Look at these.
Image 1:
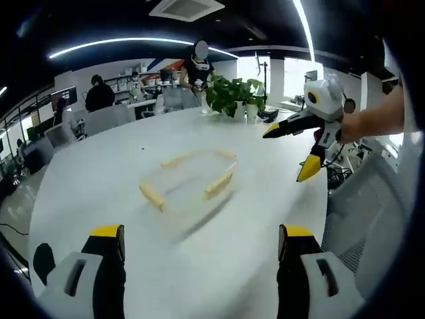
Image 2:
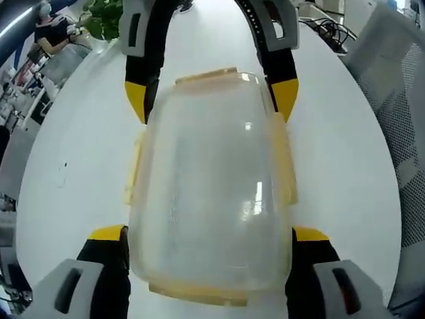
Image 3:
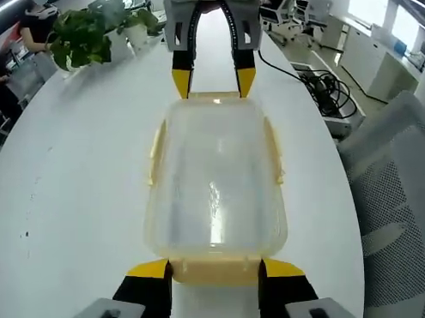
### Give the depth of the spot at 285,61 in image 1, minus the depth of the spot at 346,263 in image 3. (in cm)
359.1

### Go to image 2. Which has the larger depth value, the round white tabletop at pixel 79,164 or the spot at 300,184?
round white tabletop at pixel 79,164

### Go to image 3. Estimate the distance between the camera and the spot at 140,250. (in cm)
19.4

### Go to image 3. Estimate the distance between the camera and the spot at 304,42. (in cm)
228.3

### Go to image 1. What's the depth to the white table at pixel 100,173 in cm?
35.2

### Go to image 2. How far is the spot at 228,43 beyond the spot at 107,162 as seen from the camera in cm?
4.7

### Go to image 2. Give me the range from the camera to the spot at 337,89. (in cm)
18.2

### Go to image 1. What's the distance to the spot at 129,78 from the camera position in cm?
387.5

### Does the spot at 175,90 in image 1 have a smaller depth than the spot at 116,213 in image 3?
no

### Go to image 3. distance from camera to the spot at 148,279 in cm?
7.5

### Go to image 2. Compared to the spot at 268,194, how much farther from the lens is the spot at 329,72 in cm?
5.6

